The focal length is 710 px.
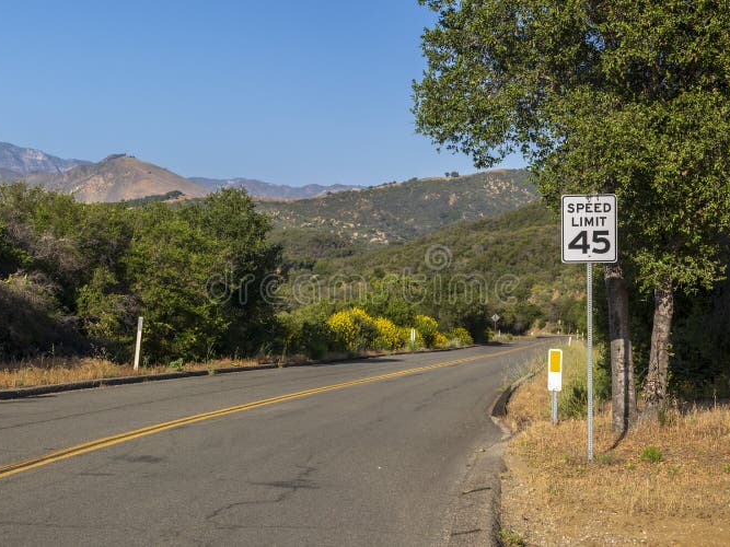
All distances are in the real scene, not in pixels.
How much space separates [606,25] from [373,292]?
1719 inches

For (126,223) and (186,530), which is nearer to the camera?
(186,530)

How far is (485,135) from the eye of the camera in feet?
35.1

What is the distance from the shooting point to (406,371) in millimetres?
27005

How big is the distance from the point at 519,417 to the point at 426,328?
125 ft

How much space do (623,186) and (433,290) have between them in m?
53.3

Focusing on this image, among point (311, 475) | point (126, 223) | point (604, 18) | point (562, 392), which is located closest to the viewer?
point (311, 475)

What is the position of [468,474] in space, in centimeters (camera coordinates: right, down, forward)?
(129, 249, 873)

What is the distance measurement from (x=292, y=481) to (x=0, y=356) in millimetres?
13056

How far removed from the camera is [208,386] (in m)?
18.2

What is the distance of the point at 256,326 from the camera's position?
3036 cm

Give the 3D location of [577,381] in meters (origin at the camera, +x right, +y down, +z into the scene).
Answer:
(5.22, 2.65, 17.29)

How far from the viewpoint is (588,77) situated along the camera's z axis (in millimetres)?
10508

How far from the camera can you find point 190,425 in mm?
11481

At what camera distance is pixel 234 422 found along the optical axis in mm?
11922

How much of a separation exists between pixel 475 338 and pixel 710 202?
2295 inches

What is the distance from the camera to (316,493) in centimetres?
735

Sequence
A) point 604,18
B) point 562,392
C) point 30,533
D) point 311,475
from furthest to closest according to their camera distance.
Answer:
1. point 562,392
2. point 604,18
3. point 311,475
4. point 30,533

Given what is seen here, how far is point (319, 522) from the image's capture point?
6.30m

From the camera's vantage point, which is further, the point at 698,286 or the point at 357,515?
the point at 698,286

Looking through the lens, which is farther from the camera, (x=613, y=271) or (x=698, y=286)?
(x=698, y=286)

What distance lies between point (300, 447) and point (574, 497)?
13.8ft

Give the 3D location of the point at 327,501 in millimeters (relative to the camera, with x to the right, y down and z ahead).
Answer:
(-371, 2281, 7054)
